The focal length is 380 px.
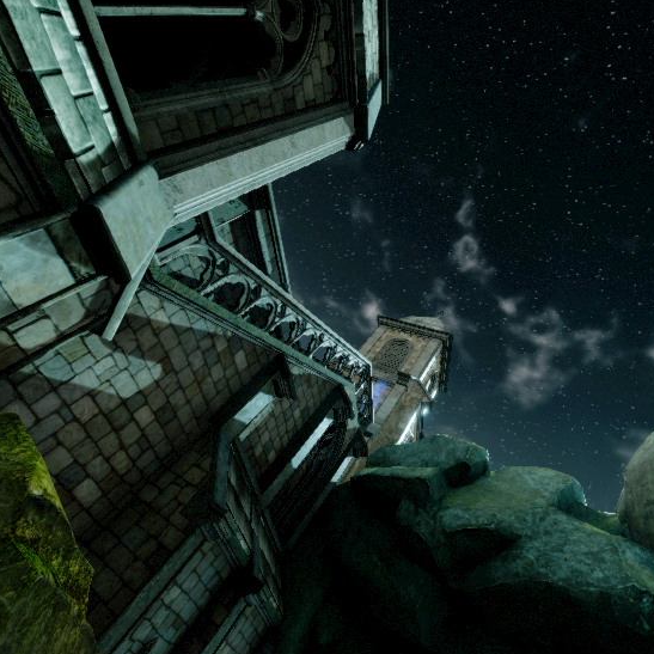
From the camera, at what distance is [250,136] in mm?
6350

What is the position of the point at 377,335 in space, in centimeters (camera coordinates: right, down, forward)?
(377, 68, 2813)

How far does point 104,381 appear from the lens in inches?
243

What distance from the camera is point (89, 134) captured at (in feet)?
13.1

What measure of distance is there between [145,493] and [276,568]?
628 cm

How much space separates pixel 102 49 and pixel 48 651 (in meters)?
5.38

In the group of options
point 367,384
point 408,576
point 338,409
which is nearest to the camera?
point 408,576

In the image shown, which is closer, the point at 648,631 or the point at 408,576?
the point at 648,631

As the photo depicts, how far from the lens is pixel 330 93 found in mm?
8058

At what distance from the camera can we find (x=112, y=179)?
4238 mm

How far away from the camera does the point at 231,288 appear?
1143cm

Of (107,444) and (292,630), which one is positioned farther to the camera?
(292,630)

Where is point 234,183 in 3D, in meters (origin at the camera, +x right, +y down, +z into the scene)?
(-1.44, -2.26, 6.19)

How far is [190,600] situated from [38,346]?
20.3ft

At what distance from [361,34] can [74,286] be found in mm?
7372

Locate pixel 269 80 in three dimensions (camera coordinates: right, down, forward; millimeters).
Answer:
(-935, -4073, 6515)

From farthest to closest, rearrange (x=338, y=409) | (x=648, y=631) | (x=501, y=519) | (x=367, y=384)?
(x=367, y=384) → (x=338, y=409) → (x=501, y=519) → (x=648, y=631)

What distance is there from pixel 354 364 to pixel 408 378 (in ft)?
30.9

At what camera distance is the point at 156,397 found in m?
7.06

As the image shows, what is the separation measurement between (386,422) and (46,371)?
1763cm

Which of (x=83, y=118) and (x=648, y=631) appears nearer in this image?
(x=83, y=118)

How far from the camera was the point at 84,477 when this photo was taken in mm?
6275

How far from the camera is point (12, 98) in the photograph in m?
3.26
